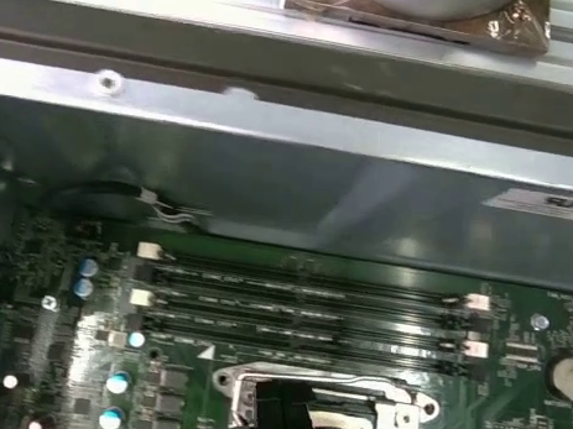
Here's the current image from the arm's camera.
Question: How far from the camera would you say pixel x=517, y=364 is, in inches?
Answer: 9.4

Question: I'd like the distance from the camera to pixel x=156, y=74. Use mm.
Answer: 84

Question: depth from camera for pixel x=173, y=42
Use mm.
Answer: 85

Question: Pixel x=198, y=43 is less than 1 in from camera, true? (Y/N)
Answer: N

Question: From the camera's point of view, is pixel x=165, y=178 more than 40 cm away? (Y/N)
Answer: N

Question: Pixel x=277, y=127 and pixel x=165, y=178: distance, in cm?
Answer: 9.3

